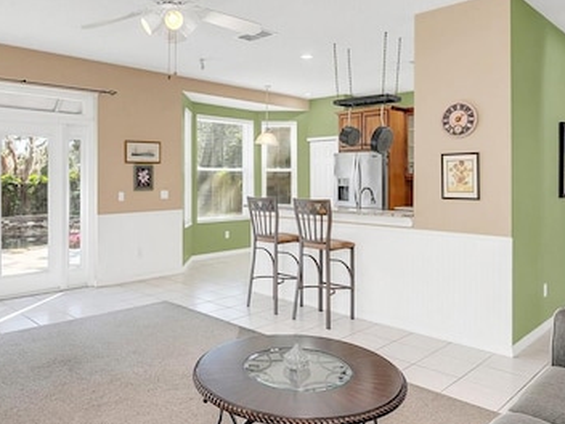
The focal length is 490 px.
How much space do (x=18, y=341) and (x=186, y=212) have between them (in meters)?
3.90

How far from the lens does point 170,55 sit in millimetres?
5535

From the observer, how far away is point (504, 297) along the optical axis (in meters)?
3.98

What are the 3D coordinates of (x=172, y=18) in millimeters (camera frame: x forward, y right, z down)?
(2682, -636, -1114)

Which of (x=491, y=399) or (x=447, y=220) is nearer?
(x=491, y=399)

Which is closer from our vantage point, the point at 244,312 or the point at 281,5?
the point at 281,5

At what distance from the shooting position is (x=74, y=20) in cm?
420

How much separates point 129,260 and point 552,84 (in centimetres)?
505

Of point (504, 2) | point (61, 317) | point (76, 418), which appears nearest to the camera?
point (76, 418)

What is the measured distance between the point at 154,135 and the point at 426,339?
4.11 meters

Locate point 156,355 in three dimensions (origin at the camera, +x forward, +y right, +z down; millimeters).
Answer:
(3749, -975, 1087)

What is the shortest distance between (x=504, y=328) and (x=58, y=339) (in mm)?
3551

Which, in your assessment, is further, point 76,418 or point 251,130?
point 251,130

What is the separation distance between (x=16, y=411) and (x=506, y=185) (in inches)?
145

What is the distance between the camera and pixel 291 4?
396 cm

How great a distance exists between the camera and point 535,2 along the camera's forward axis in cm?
409

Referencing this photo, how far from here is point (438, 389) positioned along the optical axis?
335cm

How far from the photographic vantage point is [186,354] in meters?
3.81

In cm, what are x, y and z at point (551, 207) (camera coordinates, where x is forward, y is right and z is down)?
(468, 239, -6)

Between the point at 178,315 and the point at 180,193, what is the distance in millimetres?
2413

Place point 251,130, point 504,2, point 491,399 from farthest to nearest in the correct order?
point 251,130, point 504,2, point 491,399

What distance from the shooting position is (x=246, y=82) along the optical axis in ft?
24.0

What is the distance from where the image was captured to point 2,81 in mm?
4909
